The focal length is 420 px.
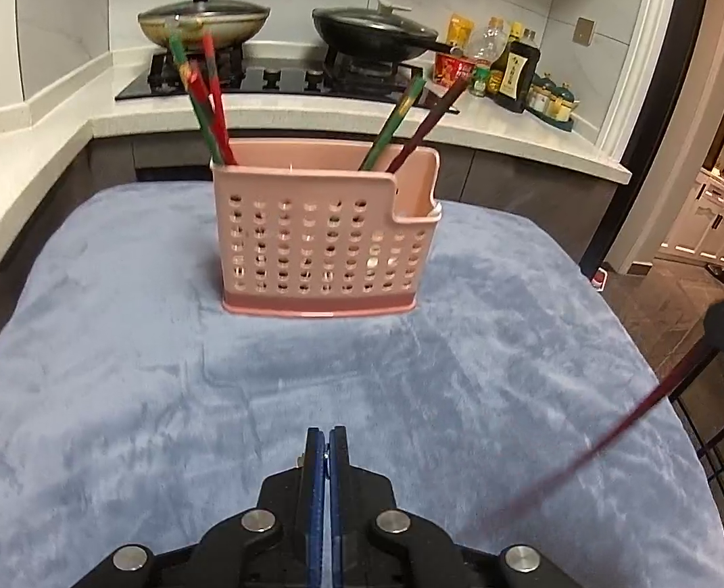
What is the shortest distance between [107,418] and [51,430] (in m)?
0.050

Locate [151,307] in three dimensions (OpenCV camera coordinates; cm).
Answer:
(-19.4, 1.0, 35.0)

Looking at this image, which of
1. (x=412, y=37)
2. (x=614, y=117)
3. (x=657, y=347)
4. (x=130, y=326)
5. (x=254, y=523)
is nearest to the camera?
(x=254, y=523)

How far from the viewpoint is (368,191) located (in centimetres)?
30.4

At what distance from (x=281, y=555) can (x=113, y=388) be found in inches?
10.86

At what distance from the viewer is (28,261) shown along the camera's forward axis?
1.348 feet

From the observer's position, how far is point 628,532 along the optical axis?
0.247m

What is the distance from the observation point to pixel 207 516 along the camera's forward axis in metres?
0.222

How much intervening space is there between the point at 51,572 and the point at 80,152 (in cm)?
67.9

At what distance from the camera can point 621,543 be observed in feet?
0.785

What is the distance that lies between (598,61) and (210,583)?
1440 millimetres

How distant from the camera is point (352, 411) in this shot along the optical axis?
0.304 meters

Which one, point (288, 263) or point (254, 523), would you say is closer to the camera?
point (254, 523)

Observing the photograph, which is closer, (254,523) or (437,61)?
(254,523)

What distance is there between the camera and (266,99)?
74.5 cm

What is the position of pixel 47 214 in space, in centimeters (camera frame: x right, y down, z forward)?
(-45.1, -12.8, 47.2)

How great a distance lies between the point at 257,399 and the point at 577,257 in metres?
1.175

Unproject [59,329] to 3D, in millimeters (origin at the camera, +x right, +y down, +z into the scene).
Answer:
(-277, 27, 309)

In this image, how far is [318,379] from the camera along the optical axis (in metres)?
0.323

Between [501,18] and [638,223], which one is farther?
[638,223]

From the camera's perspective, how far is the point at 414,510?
252 mm

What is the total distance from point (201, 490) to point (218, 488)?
0.012 m

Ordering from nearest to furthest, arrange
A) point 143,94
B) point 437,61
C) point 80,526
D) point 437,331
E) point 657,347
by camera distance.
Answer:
point 80,526, point 437,331, point 143,94, point 437,61, point 657,347
